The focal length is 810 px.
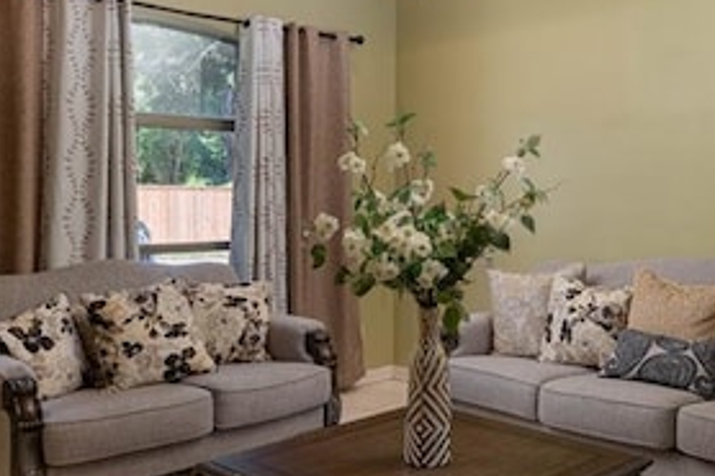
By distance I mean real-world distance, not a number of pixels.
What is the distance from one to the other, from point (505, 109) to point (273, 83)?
1452 mm

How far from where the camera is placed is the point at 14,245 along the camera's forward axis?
159 inches

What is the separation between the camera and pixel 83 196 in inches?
168

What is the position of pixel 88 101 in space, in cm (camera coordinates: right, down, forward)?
(-135, -70, 425)

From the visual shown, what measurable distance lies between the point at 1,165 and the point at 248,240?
1420 millimetres

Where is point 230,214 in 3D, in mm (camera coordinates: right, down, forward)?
(-759, -151, 5036)

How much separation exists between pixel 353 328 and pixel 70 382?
2178 mm

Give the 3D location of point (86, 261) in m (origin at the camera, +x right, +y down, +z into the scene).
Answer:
(-1.35, 0.11, 4.26)

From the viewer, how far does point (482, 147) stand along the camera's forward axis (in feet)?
17.1

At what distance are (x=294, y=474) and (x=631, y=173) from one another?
8.99 feet

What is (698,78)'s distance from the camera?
407 centimetres

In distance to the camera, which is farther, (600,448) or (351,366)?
(351,366)

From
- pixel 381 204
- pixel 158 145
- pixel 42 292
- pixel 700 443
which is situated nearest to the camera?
pixel 381 204

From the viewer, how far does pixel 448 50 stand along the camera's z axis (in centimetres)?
536

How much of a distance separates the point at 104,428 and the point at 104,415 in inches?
1.9

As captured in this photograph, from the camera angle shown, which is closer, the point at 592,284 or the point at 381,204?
the point at 381,204

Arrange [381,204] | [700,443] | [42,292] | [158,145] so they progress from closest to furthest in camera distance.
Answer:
[381,204] → [700,443] → [42,292] → [158,145]

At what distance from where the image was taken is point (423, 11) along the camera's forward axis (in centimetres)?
552

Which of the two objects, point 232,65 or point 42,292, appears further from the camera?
point 232,65

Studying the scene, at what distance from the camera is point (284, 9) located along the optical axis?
5.11 m

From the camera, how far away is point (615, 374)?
3.62 m

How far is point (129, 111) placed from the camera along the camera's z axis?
14.4ft

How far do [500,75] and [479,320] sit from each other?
64.9 inches
